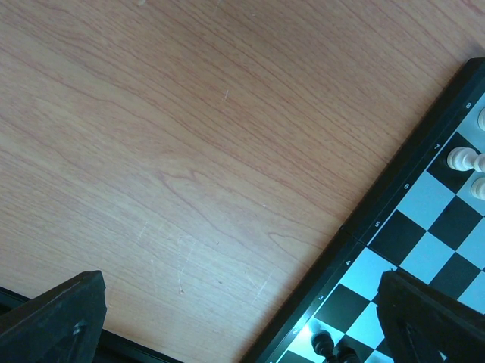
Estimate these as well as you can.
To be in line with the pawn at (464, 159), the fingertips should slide 141 millimetres right.
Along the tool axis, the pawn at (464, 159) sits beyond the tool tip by 104 millimetres.
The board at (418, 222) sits 164 millimetres from the gripper's fingertips.
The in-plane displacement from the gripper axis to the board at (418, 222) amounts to 123 millimetres right and 39 millimetres down.
